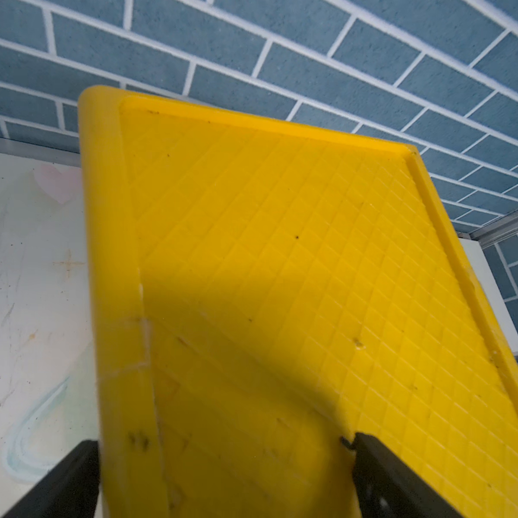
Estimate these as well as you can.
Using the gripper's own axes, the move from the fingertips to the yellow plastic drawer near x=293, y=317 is 2.5 centimetres to the right, 2.8 centimetres up and 2.6 centimetres forward.
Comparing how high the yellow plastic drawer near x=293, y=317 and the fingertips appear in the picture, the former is higher.
